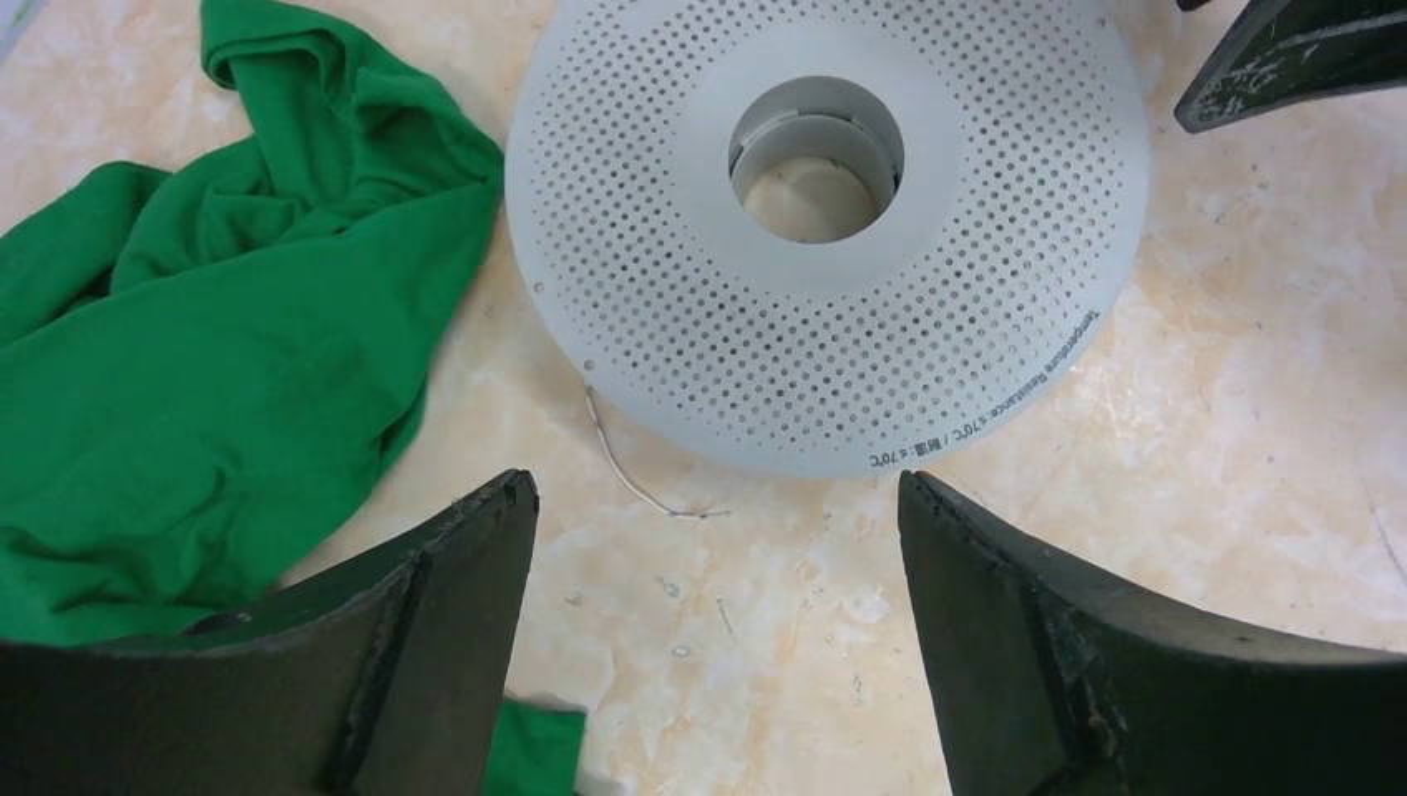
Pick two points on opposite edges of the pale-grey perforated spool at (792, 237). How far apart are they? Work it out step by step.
True size: about 19.1 cm
Edges: (513, 237), (1137, 237)
Size in pixels = 1137 - 513 = 624 px
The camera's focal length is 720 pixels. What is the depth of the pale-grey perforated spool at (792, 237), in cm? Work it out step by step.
Depth = focal length * true size / size in pixels = 720 * 19.1 / 624 = 22.0 cm
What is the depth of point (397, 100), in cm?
26.1
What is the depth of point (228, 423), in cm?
24.9
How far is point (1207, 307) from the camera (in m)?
0.272
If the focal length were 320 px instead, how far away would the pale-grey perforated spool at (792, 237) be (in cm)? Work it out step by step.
Depth = focal length * true size / size in pixels = 320 * 19.1 / 624 = 9.8 cm
